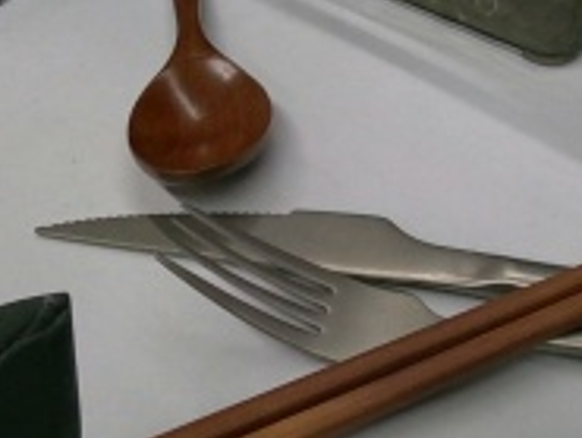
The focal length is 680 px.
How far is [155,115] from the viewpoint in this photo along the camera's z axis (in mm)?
204

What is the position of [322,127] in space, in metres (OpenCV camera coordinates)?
(0.010, -0.027, 0.209)

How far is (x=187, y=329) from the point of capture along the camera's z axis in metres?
0.16

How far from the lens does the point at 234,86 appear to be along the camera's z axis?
0.684 feet

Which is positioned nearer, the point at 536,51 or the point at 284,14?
the point at 536,51

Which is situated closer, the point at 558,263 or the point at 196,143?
the point at 558,263

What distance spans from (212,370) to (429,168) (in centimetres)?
8.3

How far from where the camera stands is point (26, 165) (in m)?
0.21

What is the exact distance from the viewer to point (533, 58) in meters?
0.22

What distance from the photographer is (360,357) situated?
5.38 inches

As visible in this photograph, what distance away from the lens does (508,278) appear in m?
0.15

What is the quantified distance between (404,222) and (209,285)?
0.05m

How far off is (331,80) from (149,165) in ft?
0.23

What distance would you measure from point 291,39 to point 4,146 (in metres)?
0.10

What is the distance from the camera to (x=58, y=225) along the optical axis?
19.3cm

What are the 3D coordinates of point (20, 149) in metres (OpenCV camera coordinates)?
(-0.085, -0.021, 0.221)

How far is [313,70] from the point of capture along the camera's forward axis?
230 millimetres

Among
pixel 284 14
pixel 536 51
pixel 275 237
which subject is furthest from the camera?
pixel 284 14

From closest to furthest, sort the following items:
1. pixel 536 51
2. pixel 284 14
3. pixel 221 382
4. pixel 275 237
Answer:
1. pixel 221 382
2. pixel 275 237
3. pixel 536 51
4. pixel 284 14

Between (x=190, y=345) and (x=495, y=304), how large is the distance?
0.229ft

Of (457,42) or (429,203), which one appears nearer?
(429,203)

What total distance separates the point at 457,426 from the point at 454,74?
0.403 ft

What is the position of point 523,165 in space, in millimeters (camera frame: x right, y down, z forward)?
(64, -15, 186)
